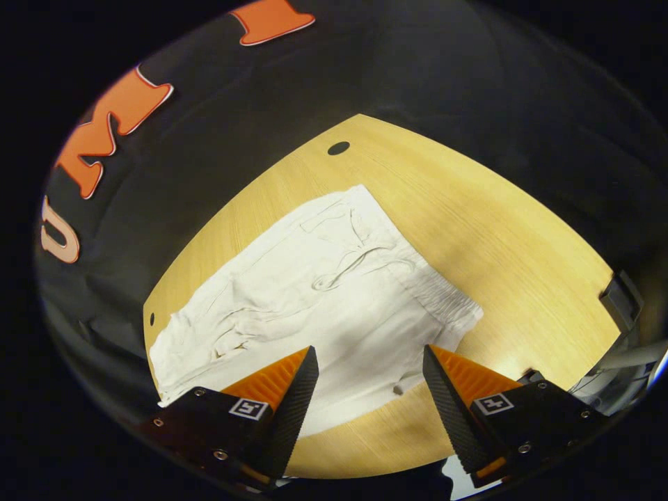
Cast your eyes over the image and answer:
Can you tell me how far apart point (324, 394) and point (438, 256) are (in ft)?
0.727

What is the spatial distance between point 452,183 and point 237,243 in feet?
1.320

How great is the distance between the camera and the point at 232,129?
37.7 centimetres

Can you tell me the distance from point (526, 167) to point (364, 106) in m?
0.561

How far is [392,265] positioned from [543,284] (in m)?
0.183

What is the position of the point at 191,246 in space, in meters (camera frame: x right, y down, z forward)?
(-0.407, -0.015, 0.535)

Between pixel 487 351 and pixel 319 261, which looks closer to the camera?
pixel 487 351

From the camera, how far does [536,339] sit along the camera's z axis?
0.137 m

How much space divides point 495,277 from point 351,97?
57.1cm

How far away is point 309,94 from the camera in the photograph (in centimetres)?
39.5

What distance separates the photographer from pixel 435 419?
143 mm

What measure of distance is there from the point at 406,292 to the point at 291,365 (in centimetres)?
14.8

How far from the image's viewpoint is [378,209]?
0.979ft

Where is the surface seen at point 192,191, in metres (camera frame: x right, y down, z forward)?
(-0.348, -0.162, 0.442)

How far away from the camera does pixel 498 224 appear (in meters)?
0.218

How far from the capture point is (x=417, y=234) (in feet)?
0.866

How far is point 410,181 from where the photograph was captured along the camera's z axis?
313 millimetres

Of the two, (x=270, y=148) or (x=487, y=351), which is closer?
(x=487, y=351)

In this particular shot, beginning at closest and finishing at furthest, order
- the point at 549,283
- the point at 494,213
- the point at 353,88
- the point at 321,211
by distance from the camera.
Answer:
the point at 549,283 → the point at 494,213 → the point at 321,211 → the point at 353,88

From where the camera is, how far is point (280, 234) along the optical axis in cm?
36.0

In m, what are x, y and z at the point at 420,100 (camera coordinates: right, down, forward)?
(0.230, -0.502, 0.471)

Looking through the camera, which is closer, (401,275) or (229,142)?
(401,275)

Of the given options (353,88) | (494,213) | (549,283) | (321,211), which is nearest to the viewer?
(549,283)
